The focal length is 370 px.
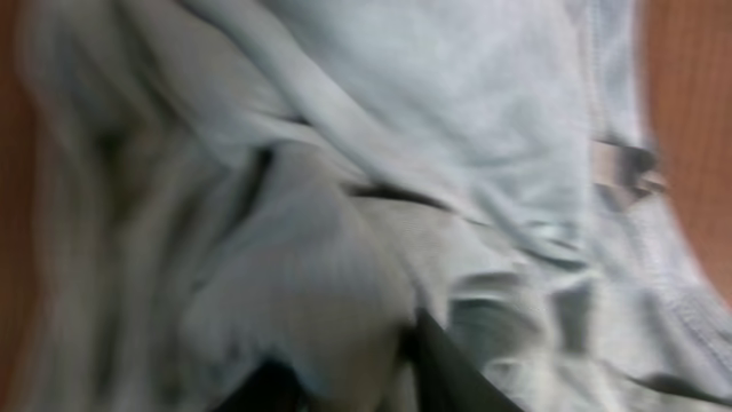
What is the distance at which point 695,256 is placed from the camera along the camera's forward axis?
0.154 meters

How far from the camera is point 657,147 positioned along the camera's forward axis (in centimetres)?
15.8

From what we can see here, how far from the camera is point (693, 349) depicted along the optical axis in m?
0.149

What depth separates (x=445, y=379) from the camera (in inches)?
2.41

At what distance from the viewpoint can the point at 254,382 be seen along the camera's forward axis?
0.199ft

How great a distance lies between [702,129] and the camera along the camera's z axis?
15.3cm

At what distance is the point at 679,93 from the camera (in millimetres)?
154

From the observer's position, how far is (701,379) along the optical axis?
147mm
